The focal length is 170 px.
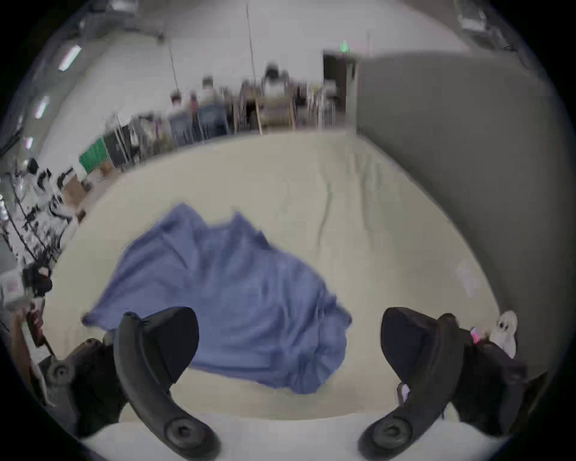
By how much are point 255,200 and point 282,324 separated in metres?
0.39

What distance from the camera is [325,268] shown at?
34.2 cm

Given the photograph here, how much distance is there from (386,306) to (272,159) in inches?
31.52

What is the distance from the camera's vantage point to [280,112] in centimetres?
217.5

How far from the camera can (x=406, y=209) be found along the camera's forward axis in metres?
0.47

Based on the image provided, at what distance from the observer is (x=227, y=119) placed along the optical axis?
2502 mm

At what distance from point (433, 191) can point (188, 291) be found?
75.7cm

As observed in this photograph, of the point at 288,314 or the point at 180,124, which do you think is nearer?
the point at 288,314

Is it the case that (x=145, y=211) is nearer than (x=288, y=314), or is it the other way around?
(x=288, y=314)

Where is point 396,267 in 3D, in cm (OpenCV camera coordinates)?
(24.0, 8.1, 32.3)

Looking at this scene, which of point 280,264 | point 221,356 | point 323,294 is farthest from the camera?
point 280,264

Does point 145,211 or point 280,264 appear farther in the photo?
point 145,211

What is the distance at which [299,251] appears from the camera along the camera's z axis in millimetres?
378

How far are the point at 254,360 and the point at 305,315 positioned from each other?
11.5 cm

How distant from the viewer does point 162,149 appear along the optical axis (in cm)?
288.2

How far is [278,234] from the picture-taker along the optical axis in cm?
42.2

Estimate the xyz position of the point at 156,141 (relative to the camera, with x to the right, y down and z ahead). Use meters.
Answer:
(-2.840, -1.935, 2.643)

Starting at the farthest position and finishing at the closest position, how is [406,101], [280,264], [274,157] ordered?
1. [274,157]
2. [406,101]
3. [280,264]

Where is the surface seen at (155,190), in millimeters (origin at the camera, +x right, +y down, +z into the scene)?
(-728, -220, 737)

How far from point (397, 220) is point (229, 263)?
1.516ft

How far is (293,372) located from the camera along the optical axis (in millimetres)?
206

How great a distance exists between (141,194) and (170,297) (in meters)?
0.84

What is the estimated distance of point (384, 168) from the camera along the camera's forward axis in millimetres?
697
